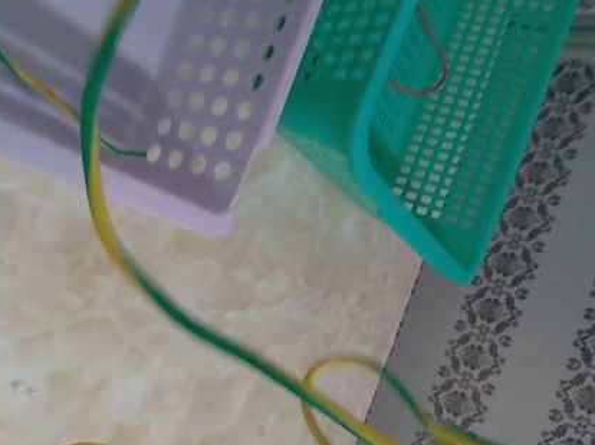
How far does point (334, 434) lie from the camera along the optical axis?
579 mm

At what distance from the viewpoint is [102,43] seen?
0.858ft

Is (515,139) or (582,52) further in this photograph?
(582,52)

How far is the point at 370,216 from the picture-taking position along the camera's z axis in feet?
1.721

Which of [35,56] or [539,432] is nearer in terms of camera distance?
[35,56]

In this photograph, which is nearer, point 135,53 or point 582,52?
point 135,53

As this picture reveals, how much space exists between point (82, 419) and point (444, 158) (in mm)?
362

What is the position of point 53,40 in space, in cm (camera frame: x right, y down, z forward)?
(-10.6, -7.9, 25.2)

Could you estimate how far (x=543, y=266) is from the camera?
26.00 inches

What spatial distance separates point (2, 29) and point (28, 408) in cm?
18.0

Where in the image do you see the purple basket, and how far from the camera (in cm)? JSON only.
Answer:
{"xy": [209, 78], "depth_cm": 27.7}

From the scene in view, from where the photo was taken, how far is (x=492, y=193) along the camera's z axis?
1.591 feet

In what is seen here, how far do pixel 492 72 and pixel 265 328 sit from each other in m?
0.306

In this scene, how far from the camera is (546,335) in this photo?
63.5cm

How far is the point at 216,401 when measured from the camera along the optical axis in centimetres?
40.3

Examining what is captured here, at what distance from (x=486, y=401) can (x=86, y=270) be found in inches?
20.35

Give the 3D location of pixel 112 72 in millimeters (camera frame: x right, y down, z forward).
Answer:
(-89, -72, 278)

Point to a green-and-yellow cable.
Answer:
(107, 228)

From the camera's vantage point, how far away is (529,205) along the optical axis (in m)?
0.690
